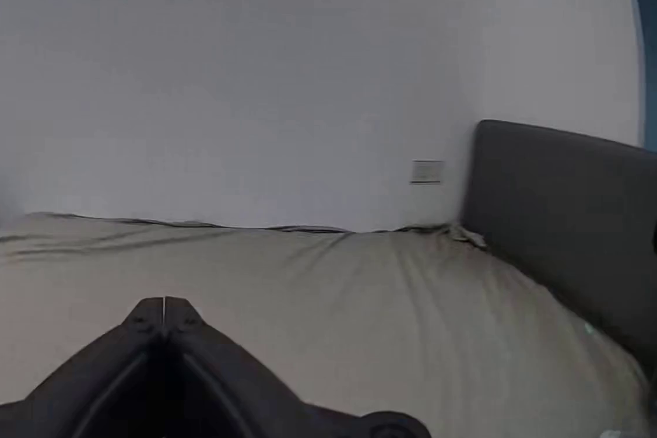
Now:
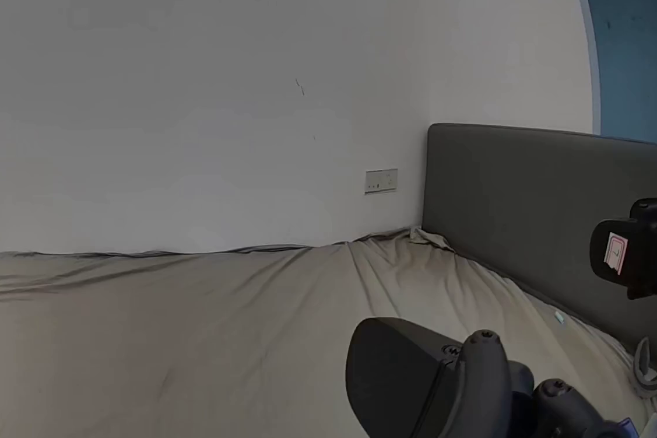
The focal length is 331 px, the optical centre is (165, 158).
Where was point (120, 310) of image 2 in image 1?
[161, 278]
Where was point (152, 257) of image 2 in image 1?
[193, 228]
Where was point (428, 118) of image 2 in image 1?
[477, 114]
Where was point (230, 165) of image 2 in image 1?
[281, 140]
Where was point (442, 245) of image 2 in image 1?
[480, 245]
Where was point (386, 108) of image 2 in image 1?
[438, 98]
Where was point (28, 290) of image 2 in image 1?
[65, 251]
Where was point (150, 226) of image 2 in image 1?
[194, 196]
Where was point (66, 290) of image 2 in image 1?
[104, 254]
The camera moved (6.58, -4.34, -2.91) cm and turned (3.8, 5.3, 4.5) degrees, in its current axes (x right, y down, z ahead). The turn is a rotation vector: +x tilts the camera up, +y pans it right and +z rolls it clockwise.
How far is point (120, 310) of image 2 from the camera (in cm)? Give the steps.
Same point in image 1: (161, 278)
Lens distortion: too large to triangulate
Depth by eye ~ 89.4 cm
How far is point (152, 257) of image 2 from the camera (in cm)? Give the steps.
Same point in image 1: (193, 228)
Lens distortion: small
With the camera's turn undone = (193, 228) rotated by (-3.8, -5.3, -4.5) degrees = (169, 250)
Disparity in x = 169 - 152 = 17 px
Pixels from centre = 169 - 165 = 4 px
Depth = (focal length * move right - pixels from centre * move ahead) / disparity = (331 * 6.58 - 4 * (-2.91)) / 17 = (2177.98 - (-11.64)) / 17 = 2189.62 / 17 = 128.8 cm
